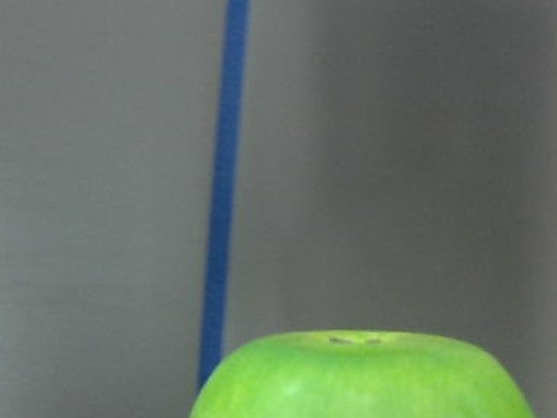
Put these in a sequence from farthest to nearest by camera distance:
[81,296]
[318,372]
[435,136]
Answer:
[435,136], [81,296], [318,372]

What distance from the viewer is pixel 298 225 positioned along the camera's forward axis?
0.320m

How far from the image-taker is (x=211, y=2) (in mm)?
313

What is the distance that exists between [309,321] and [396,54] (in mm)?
130

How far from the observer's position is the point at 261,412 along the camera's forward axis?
0.146 meters

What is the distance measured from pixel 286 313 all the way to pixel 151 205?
3.01 inches

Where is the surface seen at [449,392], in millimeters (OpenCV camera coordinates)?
(35, 38, 146)

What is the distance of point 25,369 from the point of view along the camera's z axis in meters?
0.300

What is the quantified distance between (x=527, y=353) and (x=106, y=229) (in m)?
0.206

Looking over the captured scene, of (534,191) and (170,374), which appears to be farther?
(534,191)

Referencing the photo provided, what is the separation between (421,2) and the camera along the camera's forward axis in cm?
33.0

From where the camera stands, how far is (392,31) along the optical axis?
0.328 m

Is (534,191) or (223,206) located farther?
(534,191)

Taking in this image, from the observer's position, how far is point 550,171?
341mm

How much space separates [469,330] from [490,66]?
12.7 centimetres

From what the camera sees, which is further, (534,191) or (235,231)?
(534,191)

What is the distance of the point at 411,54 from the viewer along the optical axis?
0.329 meters

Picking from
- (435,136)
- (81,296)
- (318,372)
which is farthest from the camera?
(435,136)

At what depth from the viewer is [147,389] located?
30.8 centimetres

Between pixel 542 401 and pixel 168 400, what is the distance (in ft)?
0.586

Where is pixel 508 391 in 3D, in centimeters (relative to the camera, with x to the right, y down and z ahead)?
(5.4, 4.3, 16.3)

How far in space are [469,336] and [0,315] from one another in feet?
0.686

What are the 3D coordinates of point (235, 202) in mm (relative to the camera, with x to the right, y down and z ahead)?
(-19, -3, 315)
